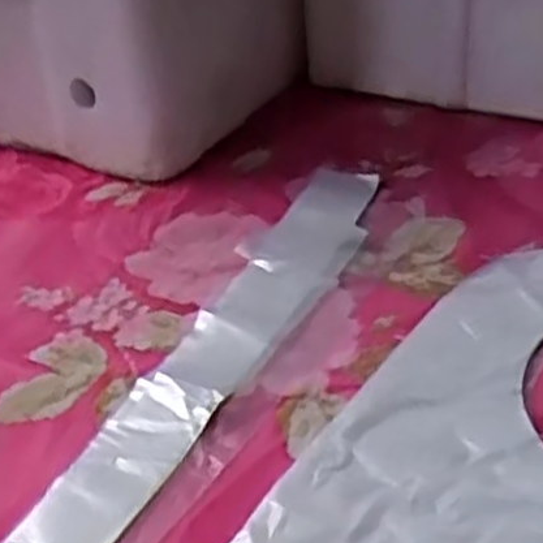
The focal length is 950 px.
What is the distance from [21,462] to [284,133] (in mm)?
364

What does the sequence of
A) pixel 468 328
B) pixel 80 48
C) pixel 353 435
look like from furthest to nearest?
pixel 80 48 > pixel 468 328 > pixel 353 435

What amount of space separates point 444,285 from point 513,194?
0.13m

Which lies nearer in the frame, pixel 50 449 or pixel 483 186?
pixel 50 449

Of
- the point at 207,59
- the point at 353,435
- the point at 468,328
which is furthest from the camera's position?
the point at 207,59

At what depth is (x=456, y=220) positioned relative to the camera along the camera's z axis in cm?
65.3

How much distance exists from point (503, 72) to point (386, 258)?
0.22 m

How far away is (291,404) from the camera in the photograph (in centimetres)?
52.3

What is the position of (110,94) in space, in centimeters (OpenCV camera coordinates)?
(-11.6, -12.8, 70.2)

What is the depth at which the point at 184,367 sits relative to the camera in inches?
21.51

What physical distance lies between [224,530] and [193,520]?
0.02m

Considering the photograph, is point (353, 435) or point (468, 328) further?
point (468, 328)

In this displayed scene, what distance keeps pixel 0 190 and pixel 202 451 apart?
13.43 inches

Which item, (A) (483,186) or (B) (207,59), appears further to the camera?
(B) (207,59)

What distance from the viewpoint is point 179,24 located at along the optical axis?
29.30 inches

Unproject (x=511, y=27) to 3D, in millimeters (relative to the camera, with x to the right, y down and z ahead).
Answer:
(187, -190, 740)

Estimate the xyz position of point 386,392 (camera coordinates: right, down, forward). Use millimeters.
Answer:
(62, 66, 514)

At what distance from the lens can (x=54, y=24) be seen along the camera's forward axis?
0.68 metres

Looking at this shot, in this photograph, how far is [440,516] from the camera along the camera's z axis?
0.44 metres

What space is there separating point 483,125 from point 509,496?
40.6 cm

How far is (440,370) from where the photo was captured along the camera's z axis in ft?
1.73

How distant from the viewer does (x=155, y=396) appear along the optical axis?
52.2 cm

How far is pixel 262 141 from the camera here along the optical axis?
757mm
